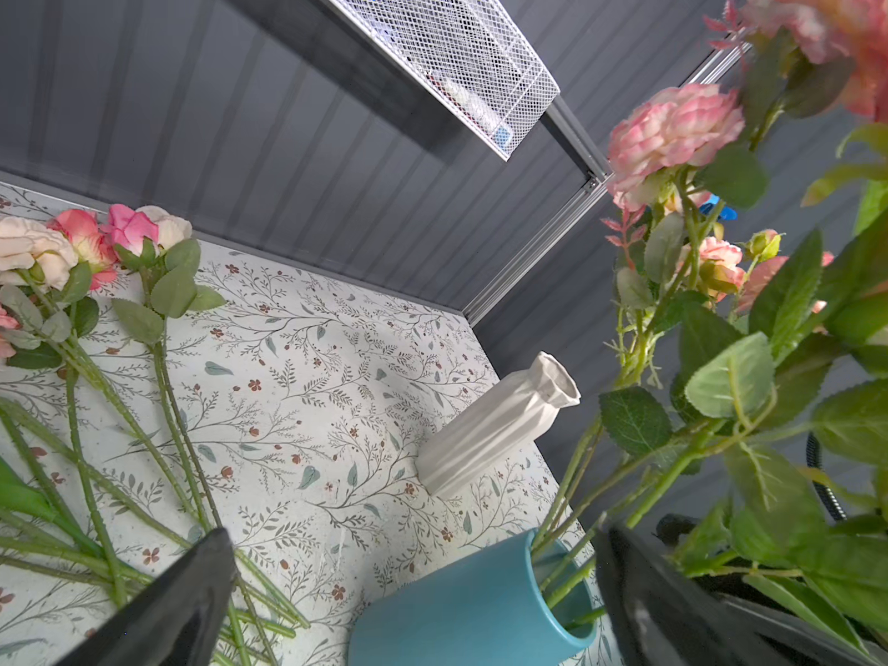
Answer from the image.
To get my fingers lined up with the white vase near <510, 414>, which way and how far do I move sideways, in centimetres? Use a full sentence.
The left-right offset of the white vase near <510, 414> with respect to the end effector is 11.9 cm right.

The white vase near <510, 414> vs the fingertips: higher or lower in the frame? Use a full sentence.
The white vase near <510, 414> is higher in the frame.

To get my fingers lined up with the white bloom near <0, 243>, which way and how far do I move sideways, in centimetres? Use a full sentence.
The left-right offset of the white bloom near <0, 243> with respect to the end effector is 35.3 cm left.

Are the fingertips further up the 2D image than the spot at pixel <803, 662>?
Yes.

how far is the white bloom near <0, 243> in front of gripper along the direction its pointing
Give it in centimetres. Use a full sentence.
Along the gripper's pointing direction, the white bloom near <0, 243> lies ahead of the fingertips by 26.1 cm.

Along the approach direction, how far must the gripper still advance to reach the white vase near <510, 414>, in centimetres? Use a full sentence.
The forward offset of the white vase near <510, 414> from the gripper's fingertips along the gripper's pointing direction is 30.0 cm.

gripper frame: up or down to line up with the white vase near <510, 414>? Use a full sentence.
In the gripper frame, pointing straight at the white vase near <510, 414> requires the gripper to move down.

